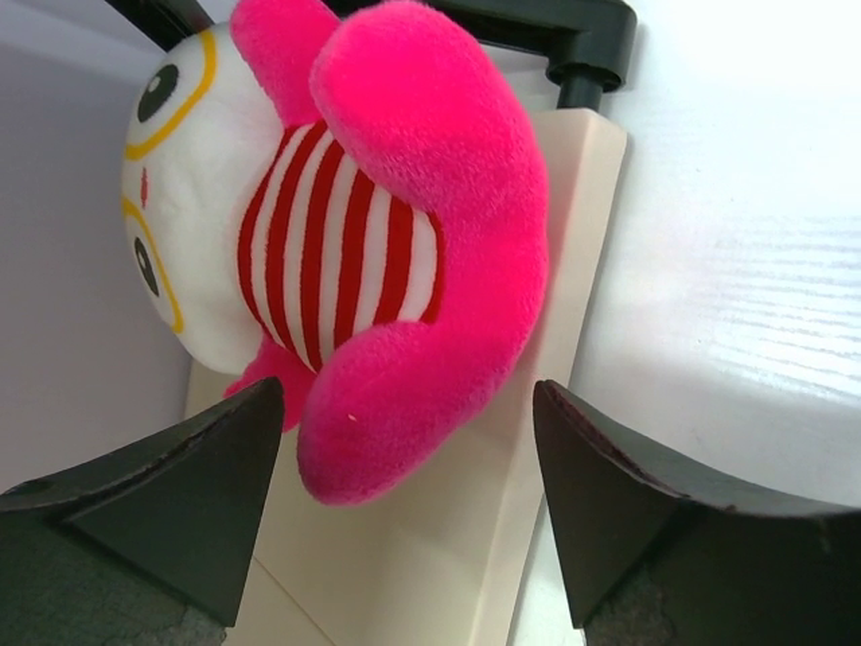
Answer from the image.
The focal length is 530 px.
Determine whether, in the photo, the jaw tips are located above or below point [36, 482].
Above

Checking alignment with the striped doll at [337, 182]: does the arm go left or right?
Left

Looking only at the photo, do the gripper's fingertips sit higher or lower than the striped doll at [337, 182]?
Lower

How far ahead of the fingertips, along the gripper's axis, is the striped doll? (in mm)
31 mm

